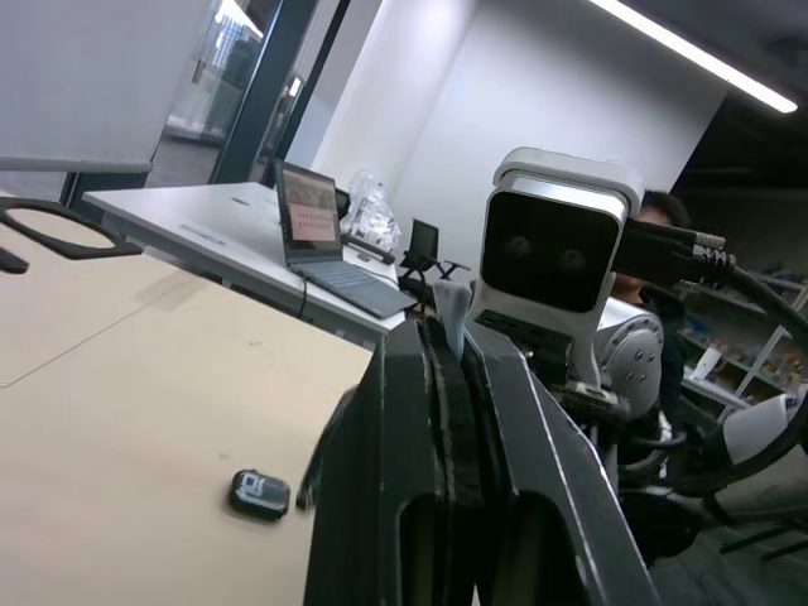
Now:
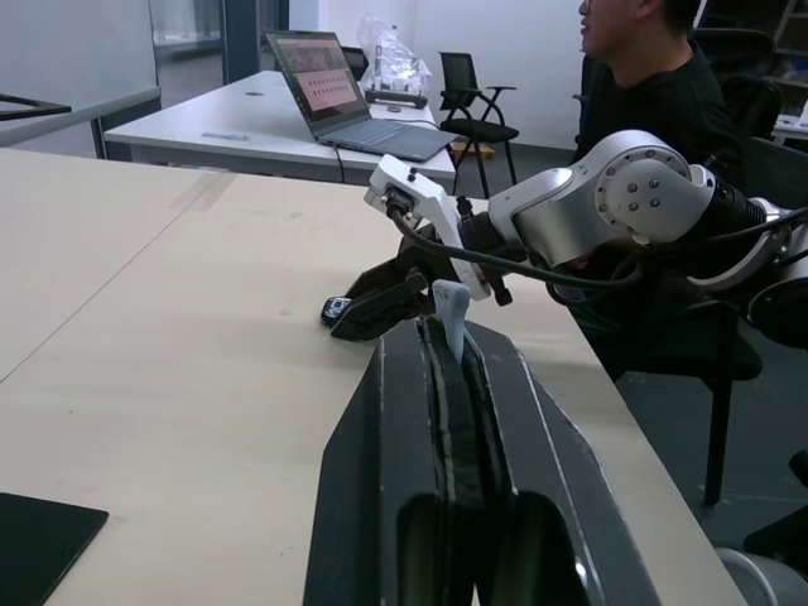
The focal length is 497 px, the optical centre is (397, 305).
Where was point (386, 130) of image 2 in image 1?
[354, 277]
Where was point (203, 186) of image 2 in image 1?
[173, 284]
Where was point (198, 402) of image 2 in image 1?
[106, 551]
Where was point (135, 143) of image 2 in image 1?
[111, 212]
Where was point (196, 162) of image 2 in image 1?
[164, 249]
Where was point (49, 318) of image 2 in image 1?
out of view
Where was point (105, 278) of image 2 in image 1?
[41, 361]
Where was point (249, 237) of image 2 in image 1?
[205, 356]
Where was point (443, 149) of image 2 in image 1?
[402, 311]
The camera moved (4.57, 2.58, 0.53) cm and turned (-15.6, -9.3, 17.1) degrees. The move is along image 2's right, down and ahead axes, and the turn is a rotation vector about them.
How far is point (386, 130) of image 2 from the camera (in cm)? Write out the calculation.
Match in image 1: (354, 277)
Lens distortion: small
Without the rotation = (354, 277) rotated by (15.6, 9.3, -17.1) degrees = (406, 140)
Shift in x = 406 - 386 = 20 px
Pixels from centre = 406 - 397 = 9 px
Depth = (focal length · move right - pixels from centre · move ahead) / shift = (497 · 4.57 - 9 · 0.53) / 20 = (2271.29 - 4.77) / 20 = 2266.52 / 20 = 113.3 cm
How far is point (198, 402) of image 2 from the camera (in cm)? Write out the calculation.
Match in image 1: (106, 551)
Lens distortion: small
Without the rotation = (106, 551) rotated by (15.6, 9.3, -17.1) degrees = (279, 441)
Shift in x = 279 - 198 = 81 px
Pixels from centre = 279 - 397 = -118 px
Depth = (focal length · move right - pixels from centre · move ahead) / shift = (497 · 4.57 - (-118) · 0.53) / 81 = (2271.29 - (-62.54)) / 81 = 2333.83 / 81 = 28.8 cm
